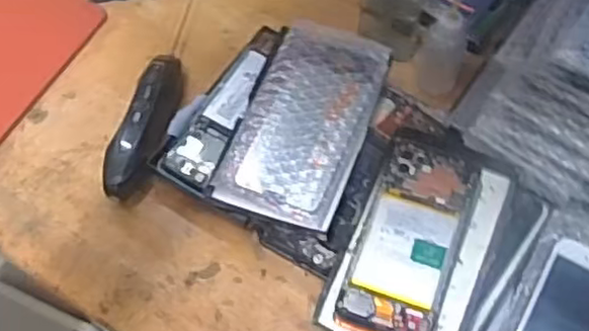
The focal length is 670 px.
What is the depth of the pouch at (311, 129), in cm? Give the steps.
Edge pixels: (337, 29), (262, 217)
Physical span ≈ 16.7 cm
Span in the image = √((337 − 262)² + (217 − 29)²) = 202 px
Distance from the camera = focal length × physical span ÷ span in the image = 670 × 16.7 ÷ 202 = 55.4 cm
